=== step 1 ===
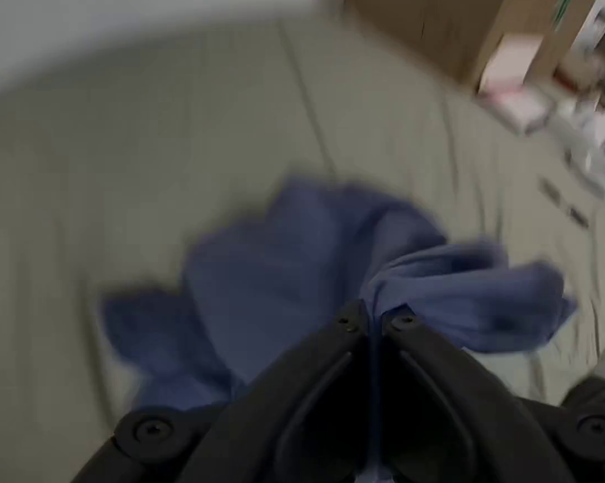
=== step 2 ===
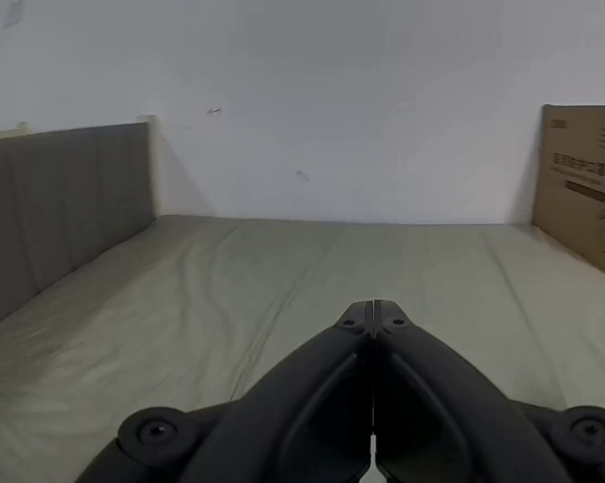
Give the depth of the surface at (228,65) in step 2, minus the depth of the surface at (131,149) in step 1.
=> 22 in.
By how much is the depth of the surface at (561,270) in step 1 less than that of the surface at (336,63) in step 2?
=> 22 in.
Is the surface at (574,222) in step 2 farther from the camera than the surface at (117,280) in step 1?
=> Yes.
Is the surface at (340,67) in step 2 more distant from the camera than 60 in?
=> No.
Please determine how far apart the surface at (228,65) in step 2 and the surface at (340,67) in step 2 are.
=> 16 in.
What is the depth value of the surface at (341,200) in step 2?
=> 45 in.
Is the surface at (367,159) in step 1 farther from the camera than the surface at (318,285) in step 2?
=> No.
